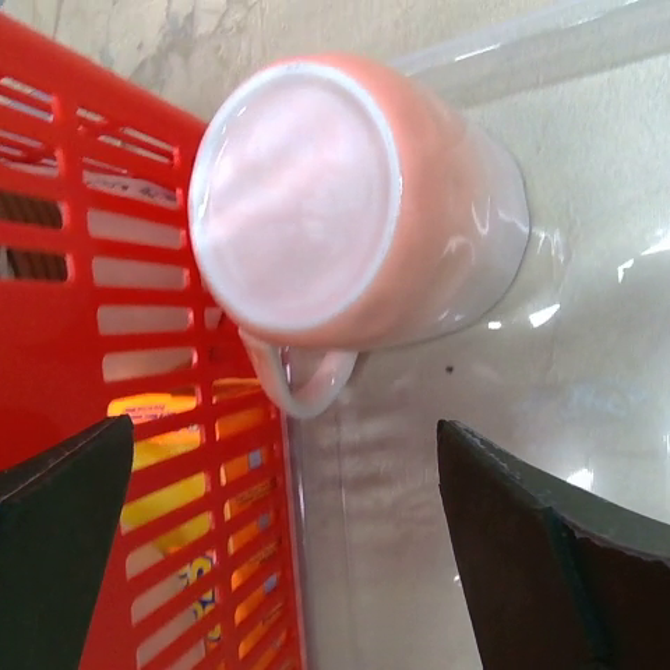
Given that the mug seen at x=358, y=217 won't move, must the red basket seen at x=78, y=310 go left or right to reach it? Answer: right
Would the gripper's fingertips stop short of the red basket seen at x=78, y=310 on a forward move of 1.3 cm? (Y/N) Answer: Y.
